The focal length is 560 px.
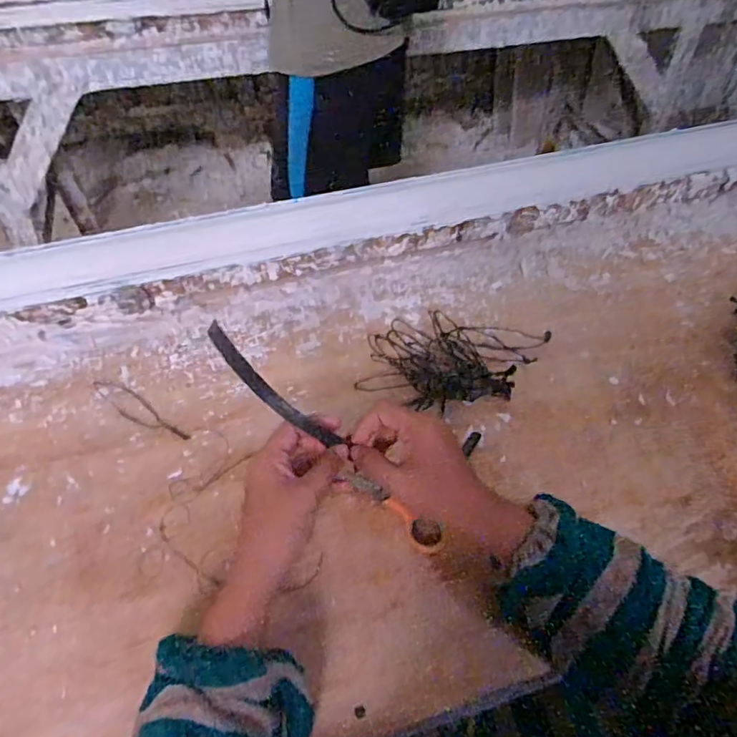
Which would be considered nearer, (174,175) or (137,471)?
(137,471)

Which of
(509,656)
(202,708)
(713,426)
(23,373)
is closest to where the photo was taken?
(202,708)

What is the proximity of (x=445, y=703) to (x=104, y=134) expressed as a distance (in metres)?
2.46

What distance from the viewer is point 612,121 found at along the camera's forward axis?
2.10m

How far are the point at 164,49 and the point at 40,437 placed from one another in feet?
3.36

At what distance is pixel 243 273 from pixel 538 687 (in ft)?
1.65

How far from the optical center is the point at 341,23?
1023 millimetres

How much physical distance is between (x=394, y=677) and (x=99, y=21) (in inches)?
54.47

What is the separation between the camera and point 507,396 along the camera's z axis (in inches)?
22.03

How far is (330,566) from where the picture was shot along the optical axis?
0.46 metres

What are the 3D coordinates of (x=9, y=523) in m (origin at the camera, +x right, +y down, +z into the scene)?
(-0.305, 0.132, 0.505)

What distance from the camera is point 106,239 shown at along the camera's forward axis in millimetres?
674

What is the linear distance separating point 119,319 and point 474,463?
42.8cm

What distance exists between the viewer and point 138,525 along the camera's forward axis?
19.52 inches

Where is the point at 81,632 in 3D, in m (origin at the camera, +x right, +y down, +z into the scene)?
(-0.216, 0.199, 0.445)

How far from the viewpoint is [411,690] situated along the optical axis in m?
0.41

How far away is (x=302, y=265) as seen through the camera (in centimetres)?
68.3

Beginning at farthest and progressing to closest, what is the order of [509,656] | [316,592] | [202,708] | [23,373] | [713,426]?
[23,373] > [713,426] > [316,592] > [509,656] > [202,708]

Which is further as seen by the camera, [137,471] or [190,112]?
[190,112]

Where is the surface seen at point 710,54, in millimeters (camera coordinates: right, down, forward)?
(1064, -976, 1638)

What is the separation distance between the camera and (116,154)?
2310 mm

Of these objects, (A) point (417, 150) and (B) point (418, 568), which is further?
(A) point (417, 150)

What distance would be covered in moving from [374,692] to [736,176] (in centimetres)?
78.5
